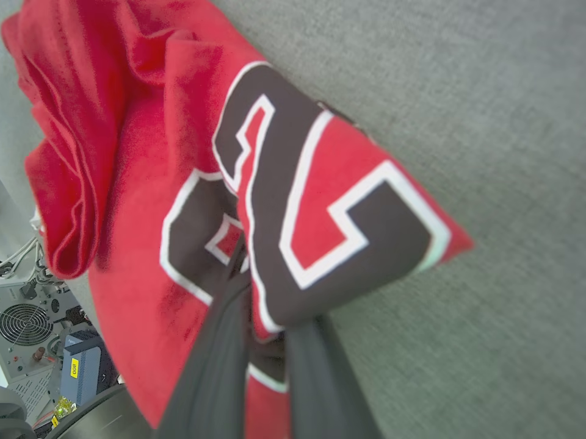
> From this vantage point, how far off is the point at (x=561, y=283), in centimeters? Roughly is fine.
Roughly 10 cm
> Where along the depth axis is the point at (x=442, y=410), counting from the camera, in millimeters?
Roughly 114 mm
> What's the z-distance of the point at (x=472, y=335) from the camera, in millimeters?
Roughly 112 mm
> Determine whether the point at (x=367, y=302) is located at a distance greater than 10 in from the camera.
No
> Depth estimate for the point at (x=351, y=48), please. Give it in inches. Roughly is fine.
Roughly 5 in
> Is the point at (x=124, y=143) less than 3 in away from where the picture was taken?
No
